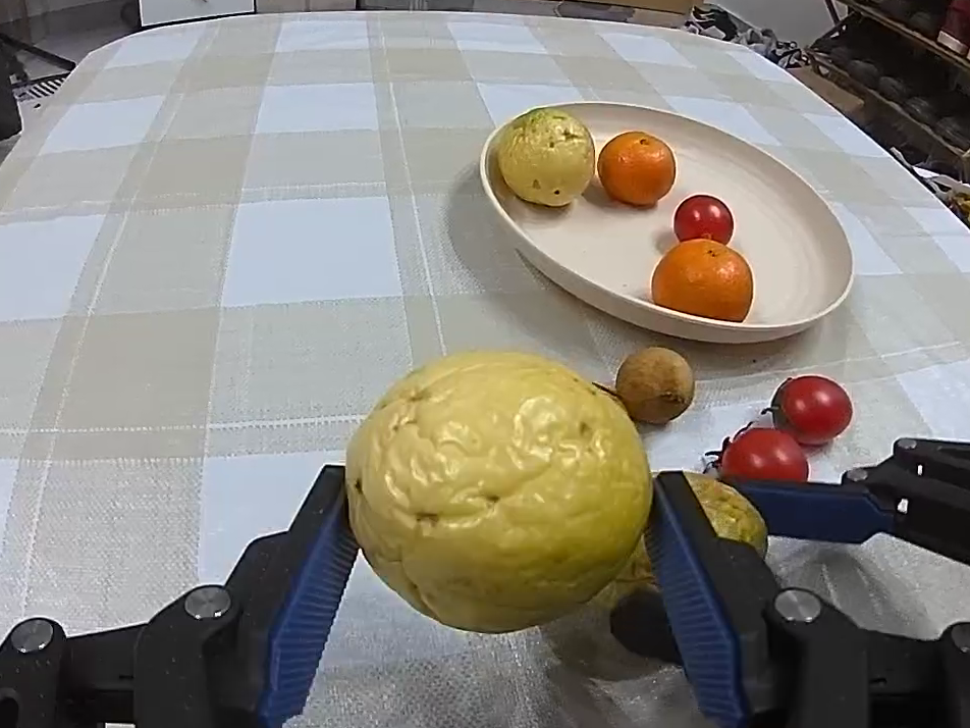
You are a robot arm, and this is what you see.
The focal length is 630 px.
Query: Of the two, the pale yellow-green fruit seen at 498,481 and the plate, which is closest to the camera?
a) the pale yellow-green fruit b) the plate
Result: a)
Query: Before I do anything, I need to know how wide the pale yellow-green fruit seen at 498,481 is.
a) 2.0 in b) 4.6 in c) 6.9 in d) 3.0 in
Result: a)
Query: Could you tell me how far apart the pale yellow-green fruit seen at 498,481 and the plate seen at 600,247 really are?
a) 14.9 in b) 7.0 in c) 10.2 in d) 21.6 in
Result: c)
